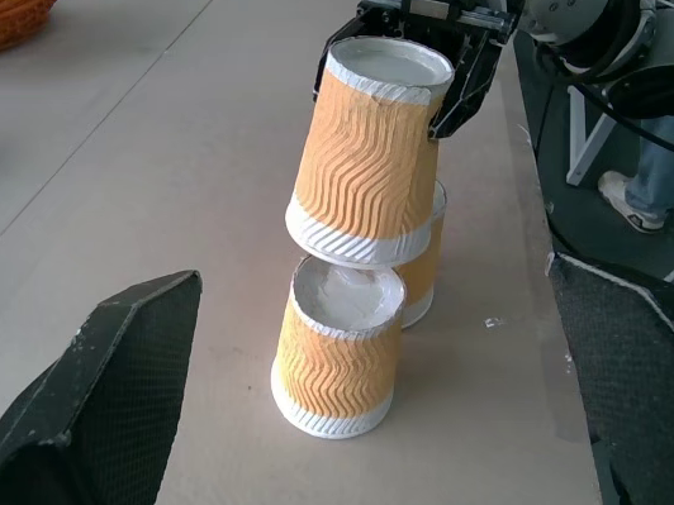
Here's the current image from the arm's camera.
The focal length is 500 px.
Input: Estimate depth: the point at (36, 61).
Options: 0.49 m | 0.22 m | 0.10 m
Output: 0.49 m
Input: Using depth, how far is the point at (564, 5) from the point at (482, 352)?
Options: 0.22 m | 0.12 m | 0.40 m | 0.72 m
Output: 0.22 m
Input: What is the distance between the camera and the point at (433, 152)?
Options: 0.10 m | 0.20 m | 0.93 m | 0.44 m
Output: 0.20 m
Input: How far does the point at (451, 349) lie from the point of view of this shot?
Options: 1.08 m | 2.02 m | 0.57 m | 0.31 m
Output: 0.31 m
Input: Please tell me the depth of the point at (482, 352) as seen from the camera.
Options: 0.58 m | 0.31 m | 2.07 m | 1.09 m
Output: 0.31 m
Input: Along the viewing direction, how far away is the point at (564, 5)?
Options: 0.19 m | 0.52 m | 0.31 m | 0.11 m
Output: 0.31 m
